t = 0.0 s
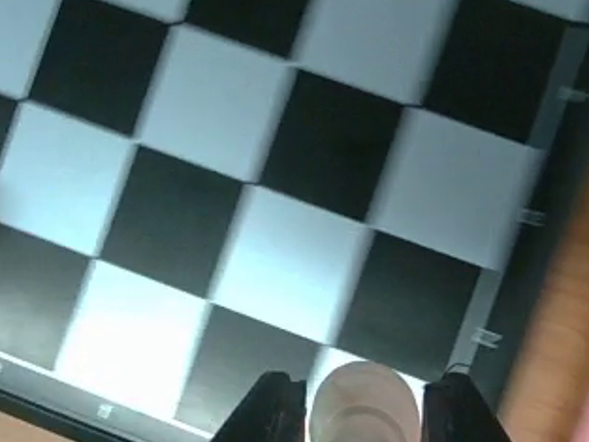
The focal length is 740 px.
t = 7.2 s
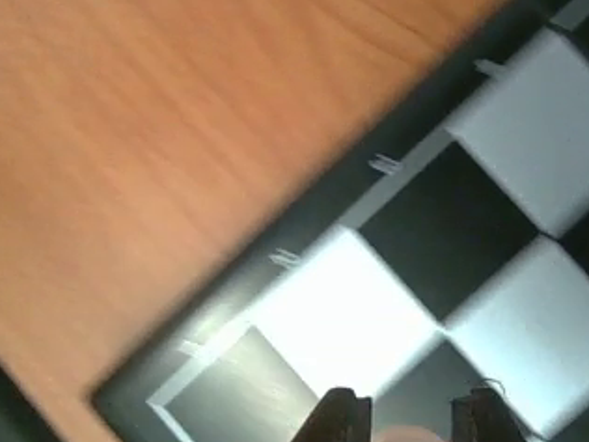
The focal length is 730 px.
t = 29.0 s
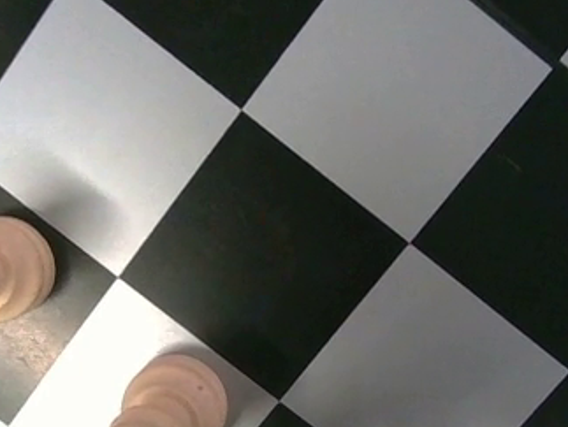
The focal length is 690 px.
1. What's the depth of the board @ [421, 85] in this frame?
10.2 centimeters.
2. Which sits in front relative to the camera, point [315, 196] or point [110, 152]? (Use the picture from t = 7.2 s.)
Point [315, 196].
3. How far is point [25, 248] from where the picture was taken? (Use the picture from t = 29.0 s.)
10.0 centimeters.
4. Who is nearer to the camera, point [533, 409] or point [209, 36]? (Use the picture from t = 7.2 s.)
Point [533, 409].
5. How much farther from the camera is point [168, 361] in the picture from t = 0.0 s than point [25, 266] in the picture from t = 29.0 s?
9.5 centimeters.
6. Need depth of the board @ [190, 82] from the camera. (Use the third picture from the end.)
18.6 centimeters.
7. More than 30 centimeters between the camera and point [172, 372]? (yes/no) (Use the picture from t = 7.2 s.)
No.
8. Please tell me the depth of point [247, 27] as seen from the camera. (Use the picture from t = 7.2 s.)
18.6 centimeters.
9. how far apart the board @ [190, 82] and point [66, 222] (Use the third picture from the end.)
4.8 centimeters.
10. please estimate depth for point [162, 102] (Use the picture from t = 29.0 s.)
10.4 centimeters.
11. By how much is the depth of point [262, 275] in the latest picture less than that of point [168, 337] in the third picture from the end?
8.8 centimeters.
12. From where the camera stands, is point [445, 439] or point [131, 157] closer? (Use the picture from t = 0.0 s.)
Point [445, 439].
